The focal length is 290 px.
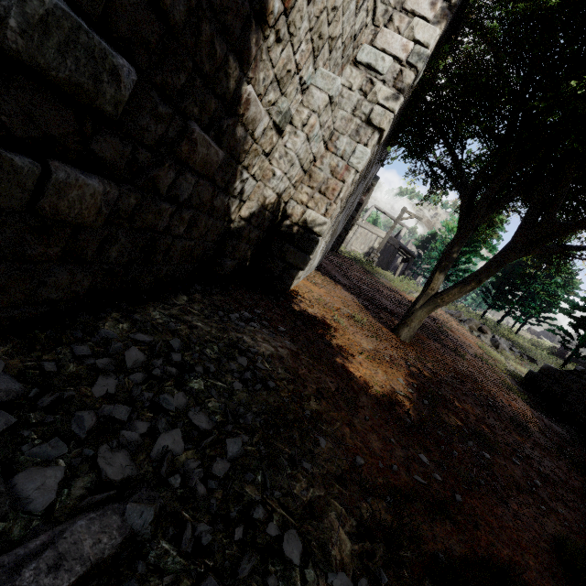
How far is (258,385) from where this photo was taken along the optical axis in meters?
3.27

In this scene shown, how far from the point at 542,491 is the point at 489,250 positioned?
26365 millimetres

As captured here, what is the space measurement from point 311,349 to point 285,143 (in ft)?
11.6

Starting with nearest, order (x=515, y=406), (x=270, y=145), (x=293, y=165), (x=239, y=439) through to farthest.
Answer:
(x=239, y=439)
(x=270, y=145)
(x=293, y=165)
(x=515, y=406)

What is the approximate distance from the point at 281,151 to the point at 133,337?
12.5 ft

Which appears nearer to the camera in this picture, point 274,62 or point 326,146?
point 274,62

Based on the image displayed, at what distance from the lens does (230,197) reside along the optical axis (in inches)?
177

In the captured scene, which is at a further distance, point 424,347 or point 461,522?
point 424,347

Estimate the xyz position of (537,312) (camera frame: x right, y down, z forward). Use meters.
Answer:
(24.18, 1.95, 29.03)

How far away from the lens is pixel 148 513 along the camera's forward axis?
1.69m

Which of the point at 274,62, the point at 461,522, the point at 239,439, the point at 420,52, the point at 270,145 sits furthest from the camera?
the point at 420,52

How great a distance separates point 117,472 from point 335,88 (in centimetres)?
577

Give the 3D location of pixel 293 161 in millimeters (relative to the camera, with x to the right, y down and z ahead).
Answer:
(8, -2346, 5230)

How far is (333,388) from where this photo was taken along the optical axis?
4051mm

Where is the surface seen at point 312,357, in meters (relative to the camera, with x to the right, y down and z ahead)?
(0.30, 0.97, 4.42)

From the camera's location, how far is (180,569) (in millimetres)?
1605

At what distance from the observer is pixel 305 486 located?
2475 mm

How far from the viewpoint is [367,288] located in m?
12.7

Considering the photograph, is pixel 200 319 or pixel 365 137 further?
pixel 365 137

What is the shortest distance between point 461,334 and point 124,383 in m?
13.3

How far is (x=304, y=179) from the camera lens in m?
6.33

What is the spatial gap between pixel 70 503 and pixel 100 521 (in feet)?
0.78

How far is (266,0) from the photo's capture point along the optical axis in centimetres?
295
